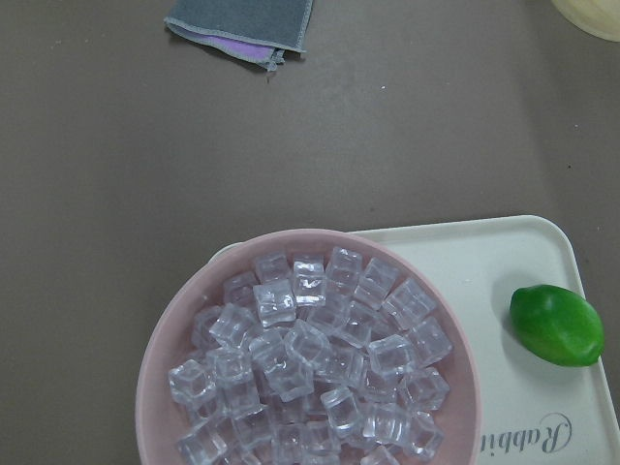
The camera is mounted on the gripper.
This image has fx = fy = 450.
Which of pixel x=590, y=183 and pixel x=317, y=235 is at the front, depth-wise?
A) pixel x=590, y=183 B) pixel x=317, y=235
B

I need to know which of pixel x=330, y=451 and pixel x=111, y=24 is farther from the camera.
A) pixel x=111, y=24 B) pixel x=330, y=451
A

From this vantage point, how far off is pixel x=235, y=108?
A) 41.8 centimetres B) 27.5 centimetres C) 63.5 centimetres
A

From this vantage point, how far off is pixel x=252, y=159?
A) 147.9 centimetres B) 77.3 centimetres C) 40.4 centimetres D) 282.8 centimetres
C

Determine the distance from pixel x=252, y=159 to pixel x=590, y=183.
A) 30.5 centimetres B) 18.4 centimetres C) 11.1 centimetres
A

